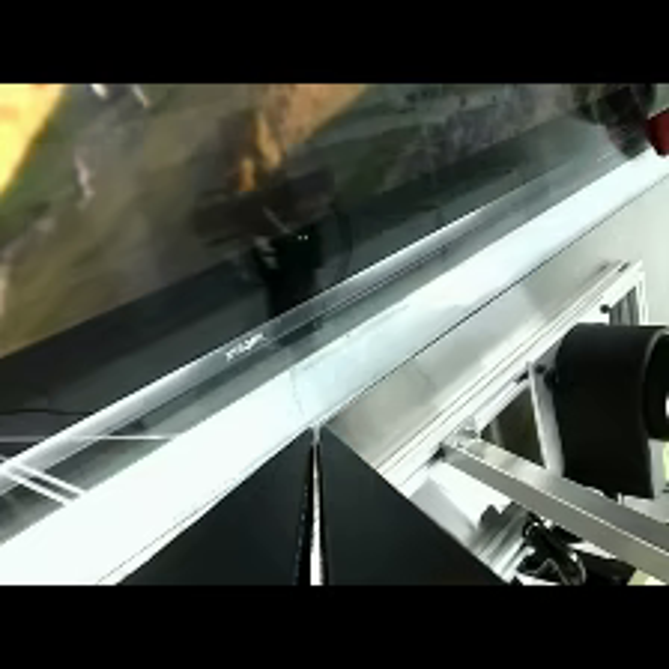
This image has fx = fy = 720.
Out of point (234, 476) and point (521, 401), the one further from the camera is point (521, 401).
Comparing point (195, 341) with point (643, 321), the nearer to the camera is point (195, 341).
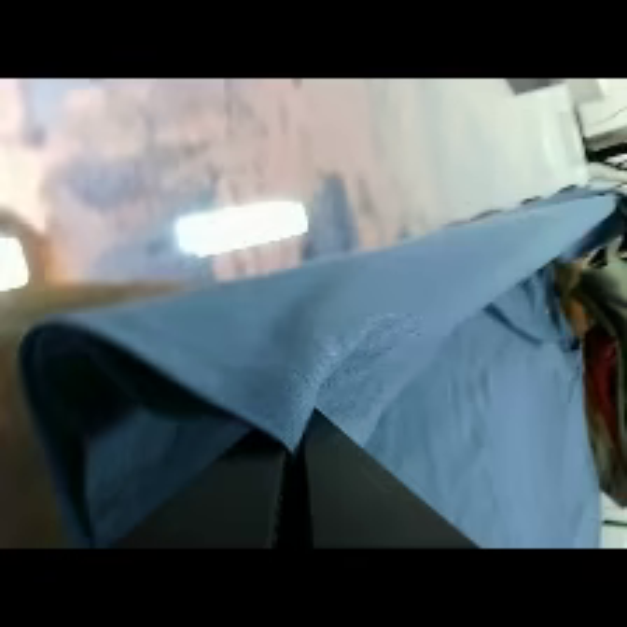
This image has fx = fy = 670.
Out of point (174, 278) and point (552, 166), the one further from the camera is point (552, 166).
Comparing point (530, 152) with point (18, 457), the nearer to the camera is point (18, 457).
